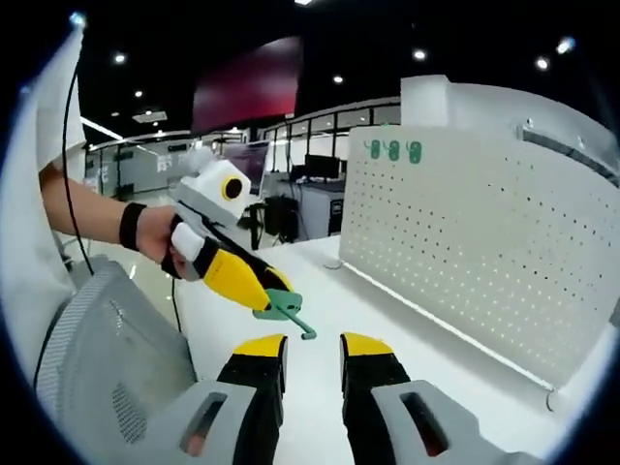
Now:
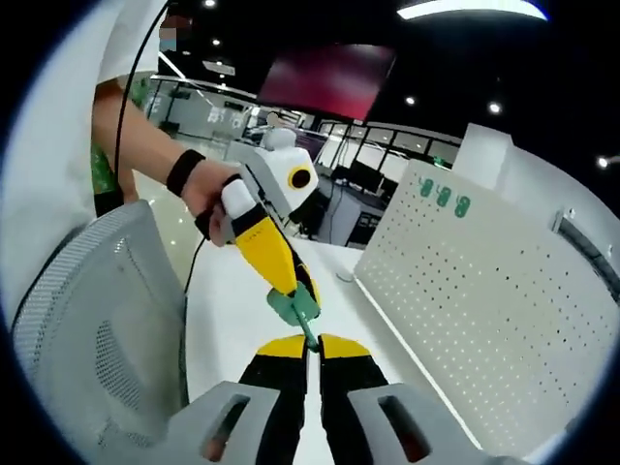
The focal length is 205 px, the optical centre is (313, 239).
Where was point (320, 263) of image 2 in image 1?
[305, 261]
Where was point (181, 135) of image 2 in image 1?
[138, 193]
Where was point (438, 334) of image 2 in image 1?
[442, 284]
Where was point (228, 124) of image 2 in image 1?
[178, 167]
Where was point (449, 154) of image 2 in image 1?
[393, 115]
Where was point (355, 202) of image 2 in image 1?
[321, 194]
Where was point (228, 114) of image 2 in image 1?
[175, 158]
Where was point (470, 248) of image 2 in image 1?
[439, 188]
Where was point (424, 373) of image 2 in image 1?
[446, 325]
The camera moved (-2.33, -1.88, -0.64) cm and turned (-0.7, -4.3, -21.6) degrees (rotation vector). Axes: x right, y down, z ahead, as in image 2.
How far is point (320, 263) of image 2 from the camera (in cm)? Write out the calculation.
Same point in image 1: (305, 261)
Lens distortion: small
With the camera's turn undone = (305, 261) rotated by (0.7, 4.3, 21.6) degrees = (313, 257)
Disparity in x = 313 - 320 = -7 px, too small to triangulate
Depth by eye: about 58.7 cm
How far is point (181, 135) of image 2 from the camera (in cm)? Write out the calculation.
Same point in image 1: (138, 193)
Lens distortion: too large to triangulate
Depth by eye: about 459.0 cm
